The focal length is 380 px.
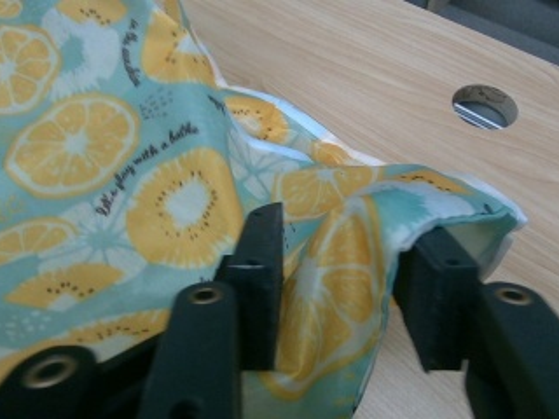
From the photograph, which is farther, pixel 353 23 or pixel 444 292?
pixel 353 23

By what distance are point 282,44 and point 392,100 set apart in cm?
11.5

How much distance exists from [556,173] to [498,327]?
24.7 centimetres

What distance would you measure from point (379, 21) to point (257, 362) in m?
0.35

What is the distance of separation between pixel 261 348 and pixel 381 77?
0.28 meters

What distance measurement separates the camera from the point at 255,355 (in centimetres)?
7.7

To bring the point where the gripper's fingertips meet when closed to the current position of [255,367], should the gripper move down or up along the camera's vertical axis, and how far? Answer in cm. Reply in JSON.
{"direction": "down", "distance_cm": 2.6}

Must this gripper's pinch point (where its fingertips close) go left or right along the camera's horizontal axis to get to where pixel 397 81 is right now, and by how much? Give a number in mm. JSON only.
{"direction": "right", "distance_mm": 80}

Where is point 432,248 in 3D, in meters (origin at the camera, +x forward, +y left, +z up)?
(0.077, -0.032, -0.008)

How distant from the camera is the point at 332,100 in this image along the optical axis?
0.30 metres

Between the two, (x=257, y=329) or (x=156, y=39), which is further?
(x=156, y=39)

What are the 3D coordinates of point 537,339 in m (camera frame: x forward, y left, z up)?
(0.055, -0.039, -0.020)

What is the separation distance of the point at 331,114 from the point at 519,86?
15.8 centimetres

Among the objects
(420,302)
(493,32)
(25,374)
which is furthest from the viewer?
(493,32)

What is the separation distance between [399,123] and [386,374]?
17.8cm

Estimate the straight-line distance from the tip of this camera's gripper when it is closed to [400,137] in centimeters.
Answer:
18.6

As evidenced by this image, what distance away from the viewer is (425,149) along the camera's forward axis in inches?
10.44

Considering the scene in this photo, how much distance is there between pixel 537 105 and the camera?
0.925ft

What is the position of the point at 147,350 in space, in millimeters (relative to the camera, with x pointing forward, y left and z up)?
(68, 23, -25)

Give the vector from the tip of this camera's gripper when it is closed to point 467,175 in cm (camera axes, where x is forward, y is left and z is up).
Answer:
(13.9, -11.2, 3.0)

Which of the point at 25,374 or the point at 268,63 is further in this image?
the point at 268,63

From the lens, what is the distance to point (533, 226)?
0.747ft

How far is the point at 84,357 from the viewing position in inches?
2.35

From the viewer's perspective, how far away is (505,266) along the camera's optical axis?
21.5cm

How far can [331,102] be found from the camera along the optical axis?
0.29 m

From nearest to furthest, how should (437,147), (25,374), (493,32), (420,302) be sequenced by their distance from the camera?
(25,374), (420,302), (437,147), (493,32)

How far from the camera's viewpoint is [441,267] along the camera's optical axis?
7.1 cm
